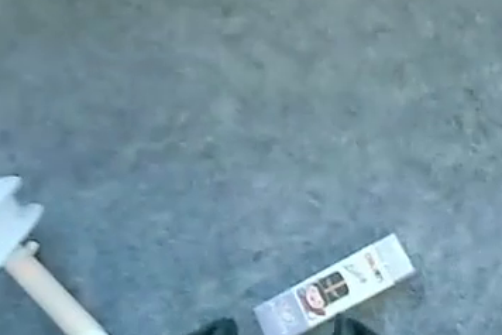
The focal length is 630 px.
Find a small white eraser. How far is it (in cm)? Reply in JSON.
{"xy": [368, 272], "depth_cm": 23.2}
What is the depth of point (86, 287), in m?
0.278
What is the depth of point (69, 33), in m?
0.307
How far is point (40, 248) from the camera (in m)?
0.288
